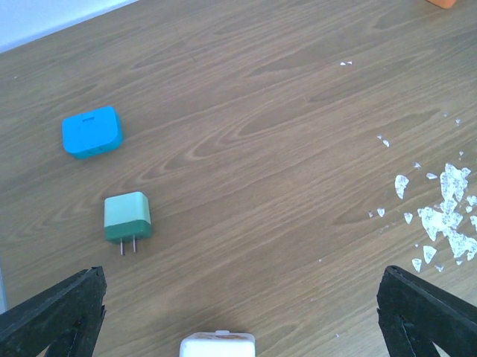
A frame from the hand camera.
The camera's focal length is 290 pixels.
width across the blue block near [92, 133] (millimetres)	68
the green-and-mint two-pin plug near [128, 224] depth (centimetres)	29
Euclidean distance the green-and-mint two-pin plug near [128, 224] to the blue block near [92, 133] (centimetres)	13
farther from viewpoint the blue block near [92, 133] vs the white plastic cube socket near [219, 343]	blue block
